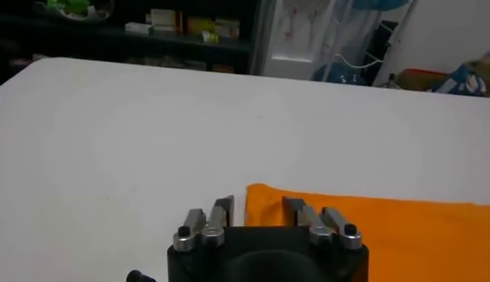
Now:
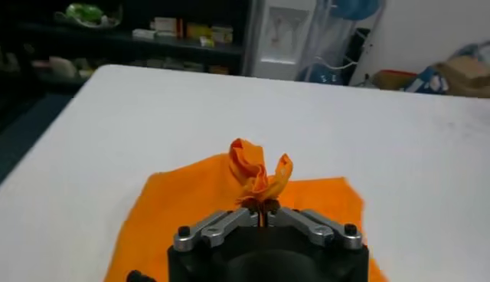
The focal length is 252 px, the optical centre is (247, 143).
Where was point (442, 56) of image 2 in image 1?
[476, 53]
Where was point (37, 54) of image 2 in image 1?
[19, 51]
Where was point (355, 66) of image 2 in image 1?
[380, 64]
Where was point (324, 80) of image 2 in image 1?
[344, 81]
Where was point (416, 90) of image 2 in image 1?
[448, 91]
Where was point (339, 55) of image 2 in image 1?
[360, 52]
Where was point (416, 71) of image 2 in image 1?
[447, 70]
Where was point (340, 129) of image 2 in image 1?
[429, 167]
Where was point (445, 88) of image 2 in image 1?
[483, 89]
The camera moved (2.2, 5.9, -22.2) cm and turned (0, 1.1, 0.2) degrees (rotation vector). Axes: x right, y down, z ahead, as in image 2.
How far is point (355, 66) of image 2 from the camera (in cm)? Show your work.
Match in image 1: (380, 64)
Lens distortion: small
With the camera's turn undone = (380, 64) rotated by (0, -1.1, -0.2) degrees = (374, 64)
Shift in x = 374 − 355 = 19 px
Pixels from centre = 374 − 247 = 127 px
Depth = (focal length × move right − pixels from centre × move ahead) ÷ shift = (252 × 2.2 − 127 × (-22.2)) ÷ 19 = (554.4 − (-2819.4)) ÷ 19 = 3373.8 ÷ 19 = 177.6 cm
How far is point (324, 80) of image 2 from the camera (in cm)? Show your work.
Match in image 1: (344, 81)
Lens distortion: small
With the camera's turn undone = (344, 81) rotated by (0, -1.1, -0.2) degrees = (338, 81)
Shift in x = 338 − 324 = 14 px
Pixels from centre = 338 − 247 = 91 px
Depth = (focal length × move right − pixels from centre × move ahead) ÷ shift = (252 × 2.2 − 91 × (-22.2)) ÷ 14 = (554.4 − (-2020.2)) ÷ 14 = 2574.6 ÷ 14 = 183.9 cm
